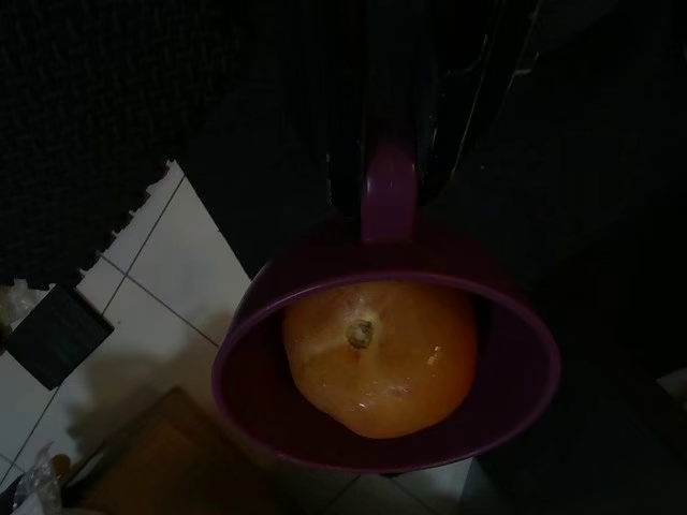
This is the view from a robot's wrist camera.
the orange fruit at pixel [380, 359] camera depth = 13.1 centimeters
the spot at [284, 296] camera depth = 10.2 centimeters
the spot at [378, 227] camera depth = 9.4 centimeters
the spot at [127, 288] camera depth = 71.9 centimeters
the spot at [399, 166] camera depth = 8.4 centimeters
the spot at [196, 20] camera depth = 55.2 centimeters
